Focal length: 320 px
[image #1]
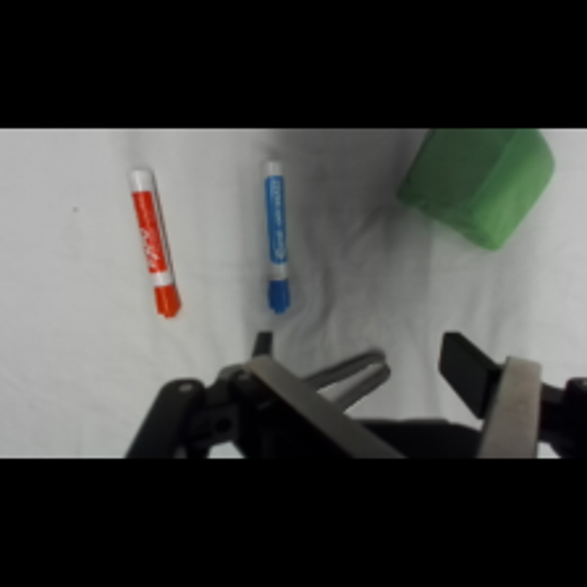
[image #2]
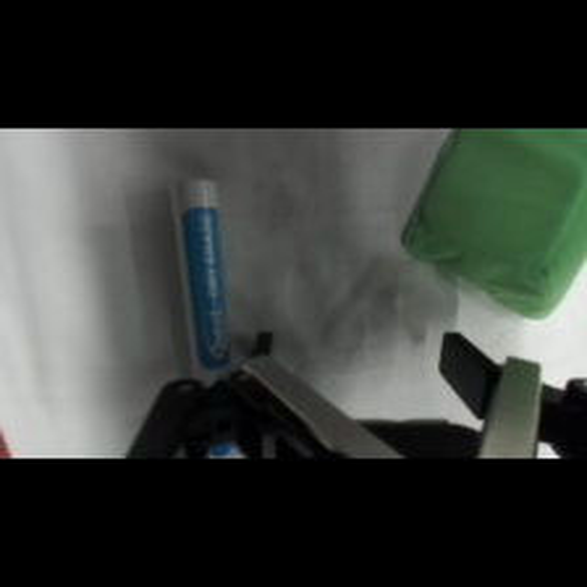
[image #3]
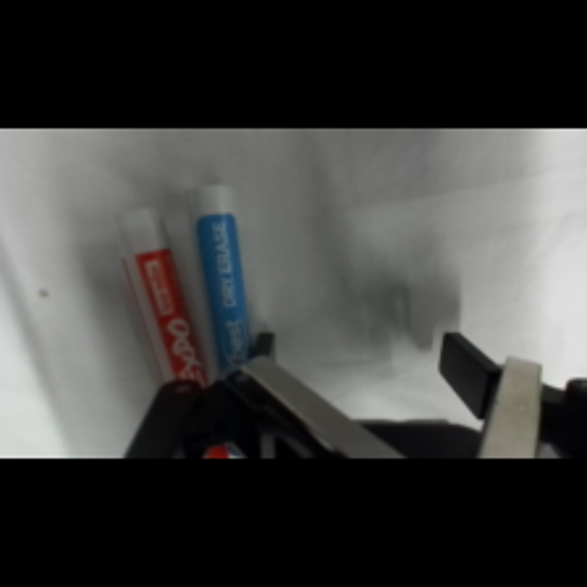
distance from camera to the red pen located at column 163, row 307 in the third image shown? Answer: Maybe 5.4 inches.
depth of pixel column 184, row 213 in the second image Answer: The camera is 5.2 inches from pixel column 184, row 213 in the second image.
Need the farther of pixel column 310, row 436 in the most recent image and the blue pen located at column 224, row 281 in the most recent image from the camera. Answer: Looks like the blue pen located at column 224, row 281 in the most recent image.
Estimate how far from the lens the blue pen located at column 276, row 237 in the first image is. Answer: I'd say 10.7 inches.
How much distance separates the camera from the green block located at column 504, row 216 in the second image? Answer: 5.8 inches.
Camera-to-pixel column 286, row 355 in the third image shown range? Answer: About 6.3 inches.
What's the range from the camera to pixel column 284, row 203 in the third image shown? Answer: Looks like 5.7 inches.
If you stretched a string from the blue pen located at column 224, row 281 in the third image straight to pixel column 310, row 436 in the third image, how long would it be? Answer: It's about 3.1 inches.
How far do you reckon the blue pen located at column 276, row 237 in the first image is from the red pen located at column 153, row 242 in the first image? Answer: approx 4.2 inches
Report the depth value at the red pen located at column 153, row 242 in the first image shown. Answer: That's 10.7 inches.
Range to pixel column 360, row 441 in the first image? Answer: About 2.9 inches from the camera.
